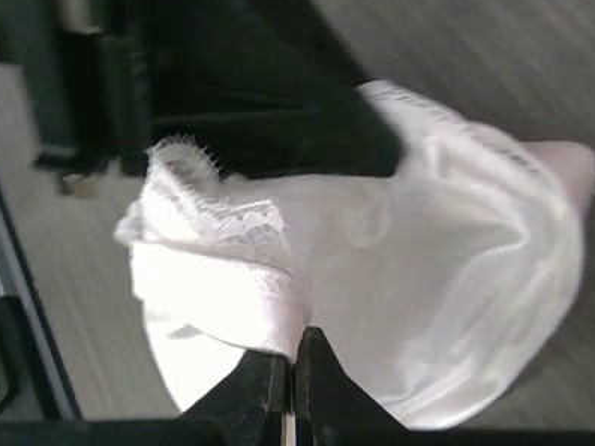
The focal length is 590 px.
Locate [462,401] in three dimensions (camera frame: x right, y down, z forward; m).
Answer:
(0.054, 0.059, 0.187)

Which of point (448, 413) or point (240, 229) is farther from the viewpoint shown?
point (448, 413)

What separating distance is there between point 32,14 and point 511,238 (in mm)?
135

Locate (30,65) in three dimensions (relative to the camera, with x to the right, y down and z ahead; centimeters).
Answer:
(-6.1, -3.6, 13.7)

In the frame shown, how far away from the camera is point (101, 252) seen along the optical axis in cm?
35.4

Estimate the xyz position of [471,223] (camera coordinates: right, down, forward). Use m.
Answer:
(0.052, 0.000, 0.174)

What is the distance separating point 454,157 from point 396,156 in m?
0.018

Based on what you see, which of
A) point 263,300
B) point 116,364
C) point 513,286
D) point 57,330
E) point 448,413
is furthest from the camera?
point 57,330

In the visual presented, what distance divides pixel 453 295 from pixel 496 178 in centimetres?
3.8

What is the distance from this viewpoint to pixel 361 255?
0.168m

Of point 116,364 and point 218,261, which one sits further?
point 116,364

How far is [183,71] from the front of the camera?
0.157 metres

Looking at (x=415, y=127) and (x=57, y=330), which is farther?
(x=57, y=330)

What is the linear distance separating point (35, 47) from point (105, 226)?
0.230 metres

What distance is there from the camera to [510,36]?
218 millimetres

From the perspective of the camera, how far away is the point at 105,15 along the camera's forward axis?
5.23 inches

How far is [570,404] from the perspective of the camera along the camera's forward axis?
19.2 centimetres

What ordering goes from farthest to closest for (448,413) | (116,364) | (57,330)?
(57,330)
(116,364)
(448,413)

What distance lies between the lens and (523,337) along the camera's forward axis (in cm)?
17.0

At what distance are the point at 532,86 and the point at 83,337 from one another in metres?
0.288

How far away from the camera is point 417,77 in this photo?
23.9 cm

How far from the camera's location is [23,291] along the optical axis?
1.346 ft

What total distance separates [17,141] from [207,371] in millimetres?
356
